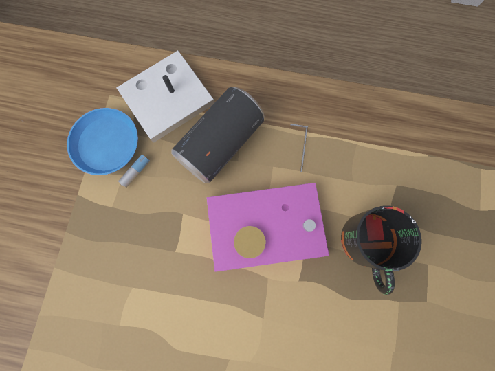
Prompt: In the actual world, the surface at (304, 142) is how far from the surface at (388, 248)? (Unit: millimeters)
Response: 184 millimetres

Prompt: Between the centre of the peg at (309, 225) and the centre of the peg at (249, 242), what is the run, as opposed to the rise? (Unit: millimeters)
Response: 80 millimetres

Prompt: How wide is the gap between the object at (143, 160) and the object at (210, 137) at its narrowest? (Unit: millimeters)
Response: 43 millimetres

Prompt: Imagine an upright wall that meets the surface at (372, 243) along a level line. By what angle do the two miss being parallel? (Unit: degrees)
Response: 90 degrees

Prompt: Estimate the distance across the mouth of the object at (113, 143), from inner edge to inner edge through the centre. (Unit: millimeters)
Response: 96 millimetres

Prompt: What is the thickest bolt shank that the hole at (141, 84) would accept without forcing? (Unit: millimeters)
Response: 17 millimetres

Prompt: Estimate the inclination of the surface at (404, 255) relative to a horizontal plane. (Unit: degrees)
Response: 89 degrees

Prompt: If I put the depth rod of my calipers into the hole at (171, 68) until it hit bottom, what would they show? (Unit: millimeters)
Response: 10 millimetres

